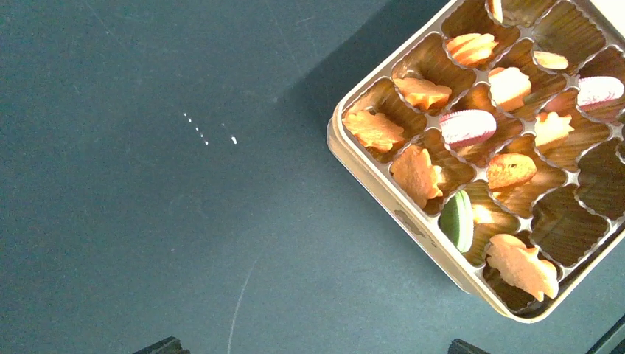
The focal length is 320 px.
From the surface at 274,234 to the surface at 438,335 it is 0.147 m.
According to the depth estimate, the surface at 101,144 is 0.234 m from the camera.
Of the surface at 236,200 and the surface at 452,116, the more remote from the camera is the surface at 236,200.
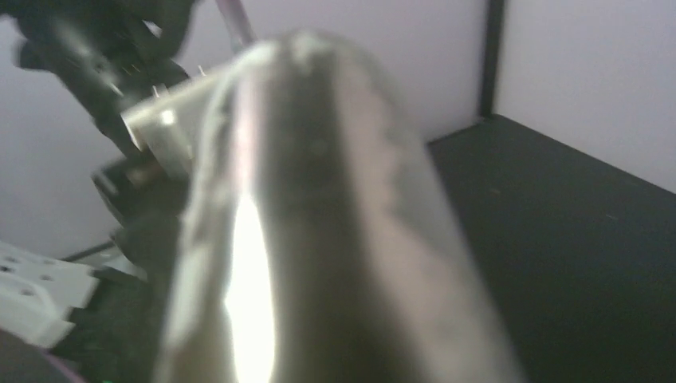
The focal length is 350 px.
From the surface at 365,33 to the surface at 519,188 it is 0.380 m.
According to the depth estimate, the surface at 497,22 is 0.686 m from the camera.
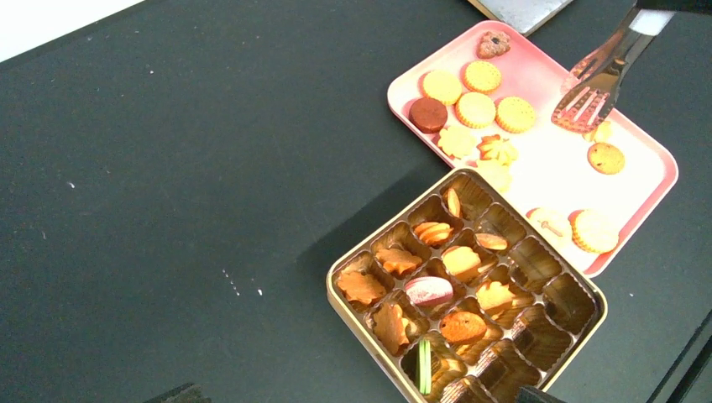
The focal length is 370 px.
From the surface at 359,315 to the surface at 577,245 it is 0.250 m.
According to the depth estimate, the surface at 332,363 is 0.326 m from the camera.
